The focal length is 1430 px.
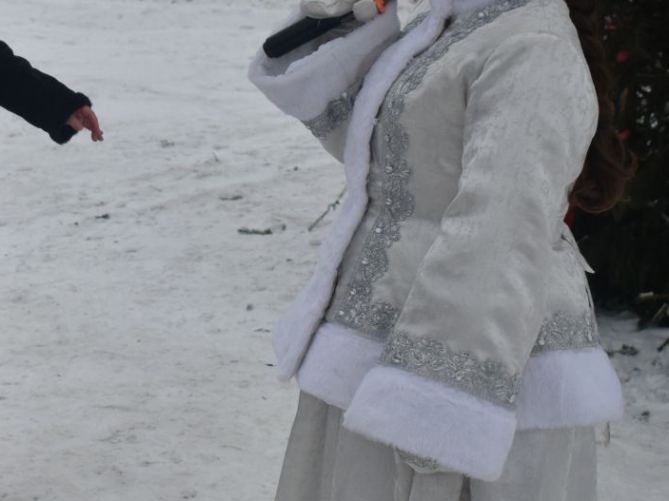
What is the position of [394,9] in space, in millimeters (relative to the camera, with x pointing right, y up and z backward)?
(98, 410, -2469)

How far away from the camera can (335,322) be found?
231cm

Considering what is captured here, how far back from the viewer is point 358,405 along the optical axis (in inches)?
82.9

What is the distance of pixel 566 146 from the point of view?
7.08 feet

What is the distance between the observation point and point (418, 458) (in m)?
2.09

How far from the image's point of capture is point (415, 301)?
211cm

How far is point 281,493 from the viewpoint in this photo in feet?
7.98

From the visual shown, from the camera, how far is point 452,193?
2.24 meters

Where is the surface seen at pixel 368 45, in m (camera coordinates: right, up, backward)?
(0.06, 0.35, -2.45)

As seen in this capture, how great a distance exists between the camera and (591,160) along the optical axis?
8.42ft

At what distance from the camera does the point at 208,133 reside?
8.29 meters

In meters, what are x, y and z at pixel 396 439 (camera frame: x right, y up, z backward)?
(0.09, -0.27, -2.07)
